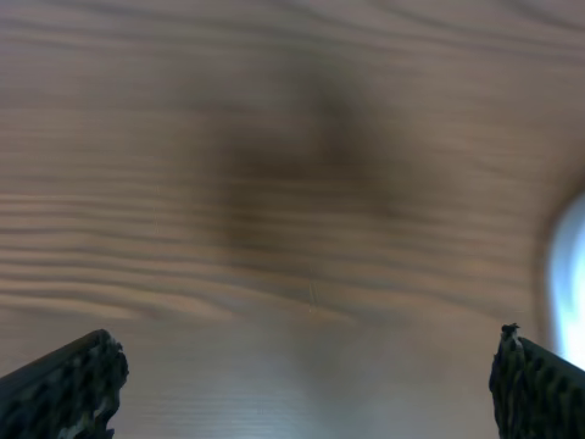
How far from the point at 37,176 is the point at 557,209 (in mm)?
364

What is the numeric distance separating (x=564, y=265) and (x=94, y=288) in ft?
1.01

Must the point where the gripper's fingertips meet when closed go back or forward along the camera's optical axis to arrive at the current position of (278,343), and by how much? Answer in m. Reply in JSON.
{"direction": "forward", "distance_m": 0.156}

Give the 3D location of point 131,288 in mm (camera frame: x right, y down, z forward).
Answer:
(-105, 45, 264)

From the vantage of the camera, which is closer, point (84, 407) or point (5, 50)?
point (84, 407)

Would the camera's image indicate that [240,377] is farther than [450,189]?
No

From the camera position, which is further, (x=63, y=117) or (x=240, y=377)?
(x=63, y=117)

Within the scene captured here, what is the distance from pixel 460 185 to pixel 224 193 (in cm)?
16.3

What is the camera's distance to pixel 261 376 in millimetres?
247

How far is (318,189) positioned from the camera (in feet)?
0.90

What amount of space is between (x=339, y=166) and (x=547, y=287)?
0.16 m

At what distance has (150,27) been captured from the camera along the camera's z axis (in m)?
0.31

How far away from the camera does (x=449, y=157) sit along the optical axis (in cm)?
27.5

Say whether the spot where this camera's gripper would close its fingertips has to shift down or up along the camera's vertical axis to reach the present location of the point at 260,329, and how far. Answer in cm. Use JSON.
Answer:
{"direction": "down", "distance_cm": 3.6}

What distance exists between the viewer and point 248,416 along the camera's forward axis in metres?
0.24

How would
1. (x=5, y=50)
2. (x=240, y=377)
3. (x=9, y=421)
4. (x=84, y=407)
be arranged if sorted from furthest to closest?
1. (x=5, y=50)
2. (x=240, y=377)
3. (x=84, y=407)
4. (x=9, y=421)

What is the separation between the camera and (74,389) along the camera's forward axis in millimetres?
82

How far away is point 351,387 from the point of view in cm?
24.2

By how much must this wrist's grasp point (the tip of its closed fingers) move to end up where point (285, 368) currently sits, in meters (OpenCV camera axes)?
(-0.008, 0.059, 0.152)

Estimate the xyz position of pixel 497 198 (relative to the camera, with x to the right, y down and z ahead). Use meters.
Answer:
(0.143, -0.015, 0.267)

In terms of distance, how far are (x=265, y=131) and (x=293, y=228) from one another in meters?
0.07

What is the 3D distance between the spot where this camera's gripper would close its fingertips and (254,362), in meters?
0.17

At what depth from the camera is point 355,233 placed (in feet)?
0.87

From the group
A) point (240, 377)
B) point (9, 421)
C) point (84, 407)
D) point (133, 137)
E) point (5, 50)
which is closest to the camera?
point (9, 421)

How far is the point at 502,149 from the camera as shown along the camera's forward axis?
275mm

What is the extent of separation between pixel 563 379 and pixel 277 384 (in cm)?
19.7

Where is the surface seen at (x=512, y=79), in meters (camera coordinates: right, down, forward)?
(0.166, -0.105, 0.288)
